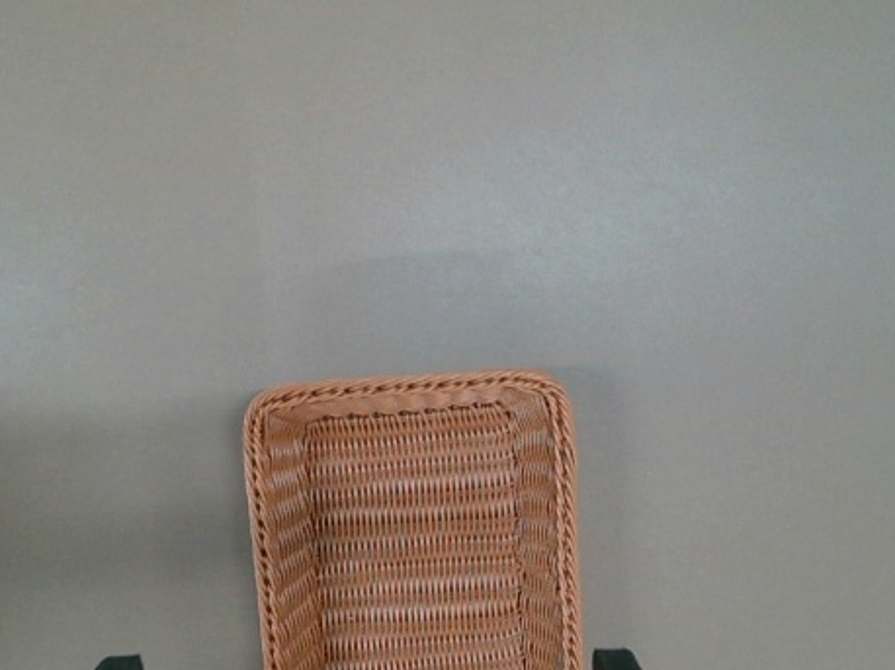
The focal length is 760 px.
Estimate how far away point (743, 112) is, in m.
0.586
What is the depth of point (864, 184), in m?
0.591
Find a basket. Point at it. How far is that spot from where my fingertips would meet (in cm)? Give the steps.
Where the fingertips would meet: at (371, 665), depth ≈ 16.4 cm
Basket: at (413, 508), depth ≈ 62.6 cm
Forward = object depth - fingertip depth = 62.6 - 16.4 = 46.2 cm
Right of the fingertips ≈ 0.4 cm
Down from the fingertips ≈ 3.9 cm
Straight-line distance = √(forward² + right² + down²) = √(46.2² + 0.4² + 3.9²) = 46.4 cm
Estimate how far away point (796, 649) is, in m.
0.636
